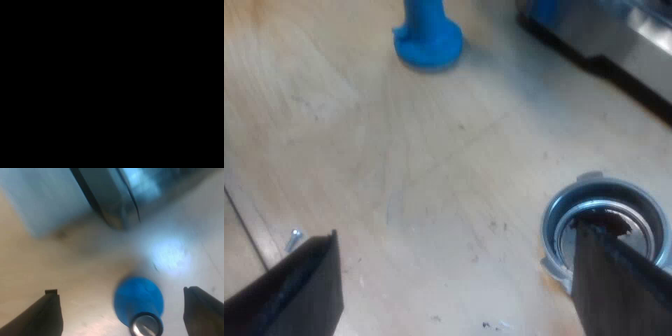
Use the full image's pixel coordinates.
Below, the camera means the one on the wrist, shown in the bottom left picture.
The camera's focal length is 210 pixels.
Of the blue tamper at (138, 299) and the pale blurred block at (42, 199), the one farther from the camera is the blue tamper.
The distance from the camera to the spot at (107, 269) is 21.0 cm.
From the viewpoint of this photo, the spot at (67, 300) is 21.5 cm away.
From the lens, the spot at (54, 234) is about 20.4 cm away.
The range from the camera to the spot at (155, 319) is 14.7 cm.
